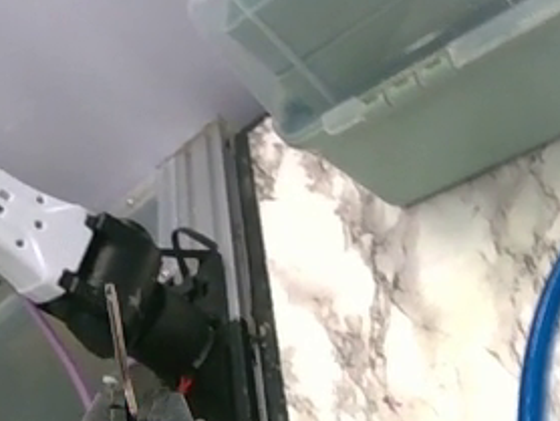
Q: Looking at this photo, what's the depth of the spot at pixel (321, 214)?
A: roughly 633 millimetres
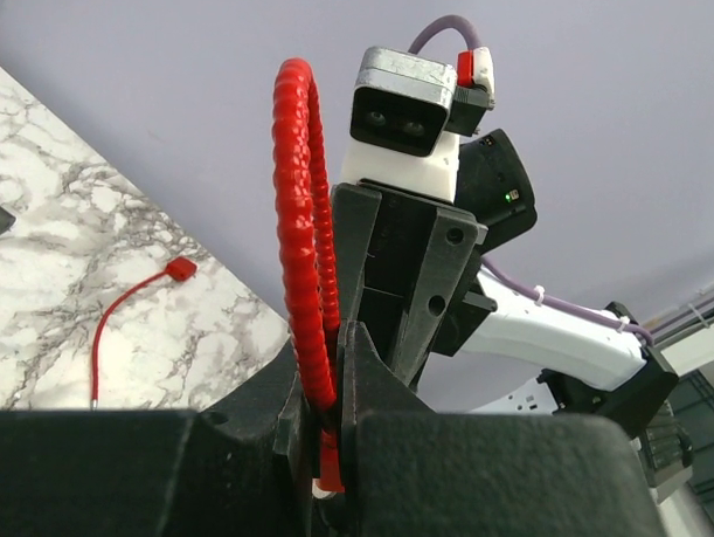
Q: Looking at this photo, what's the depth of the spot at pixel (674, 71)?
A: roughly 582 millimetres
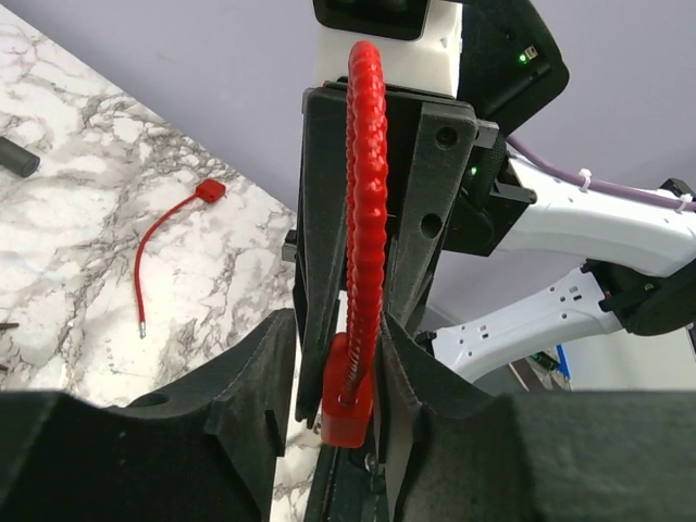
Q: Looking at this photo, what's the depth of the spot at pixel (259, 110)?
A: roughly 676 millimetres
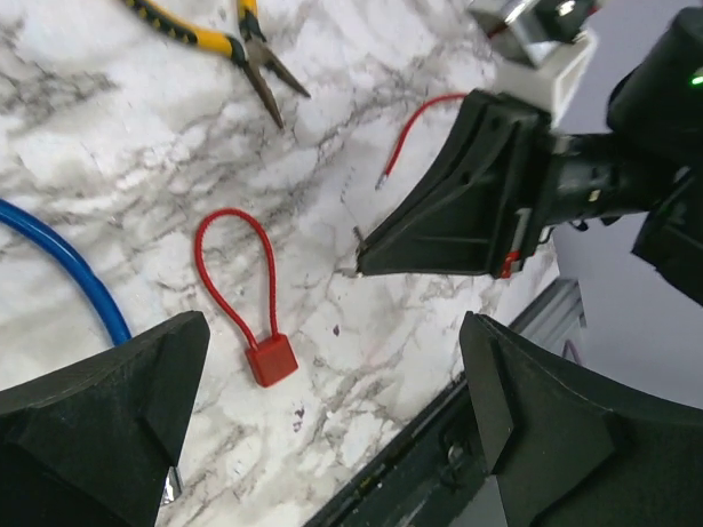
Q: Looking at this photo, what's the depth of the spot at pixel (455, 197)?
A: roughly 255 millimetres
